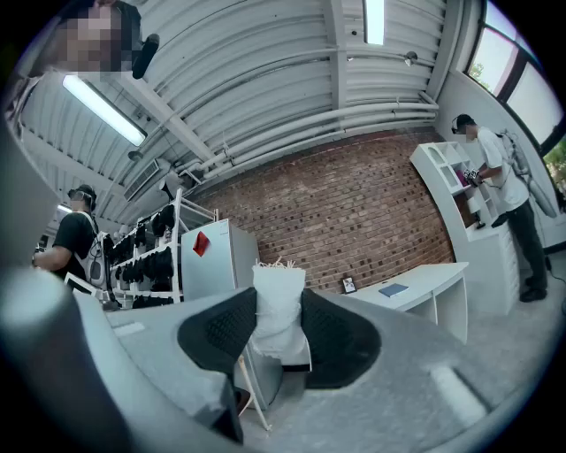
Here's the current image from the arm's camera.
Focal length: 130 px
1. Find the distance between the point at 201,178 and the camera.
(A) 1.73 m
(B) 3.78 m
A
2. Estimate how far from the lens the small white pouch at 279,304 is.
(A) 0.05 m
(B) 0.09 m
B
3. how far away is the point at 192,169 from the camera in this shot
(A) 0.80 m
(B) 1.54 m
B
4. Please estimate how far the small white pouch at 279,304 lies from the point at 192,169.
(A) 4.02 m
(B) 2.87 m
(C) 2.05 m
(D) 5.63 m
C
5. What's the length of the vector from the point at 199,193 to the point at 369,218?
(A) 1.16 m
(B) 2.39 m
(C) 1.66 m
B
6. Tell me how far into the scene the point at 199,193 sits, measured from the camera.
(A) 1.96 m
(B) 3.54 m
A
